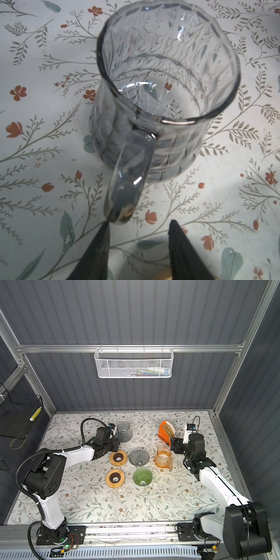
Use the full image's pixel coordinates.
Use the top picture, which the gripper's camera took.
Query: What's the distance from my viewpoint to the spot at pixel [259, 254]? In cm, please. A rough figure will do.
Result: 15 centimetres from the camera.
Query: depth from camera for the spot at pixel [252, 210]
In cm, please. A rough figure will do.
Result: About 16 centimetres from the camera.
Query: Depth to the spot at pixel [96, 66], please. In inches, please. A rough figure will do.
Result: 7 inches from the camera.
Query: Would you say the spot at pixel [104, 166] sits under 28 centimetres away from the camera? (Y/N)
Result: Y
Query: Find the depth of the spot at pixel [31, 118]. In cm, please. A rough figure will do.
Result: I'd say 16 centimetres.
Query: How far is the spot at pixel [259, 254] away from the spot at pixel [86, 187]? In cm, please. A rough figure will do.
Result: About 17 centimetres.
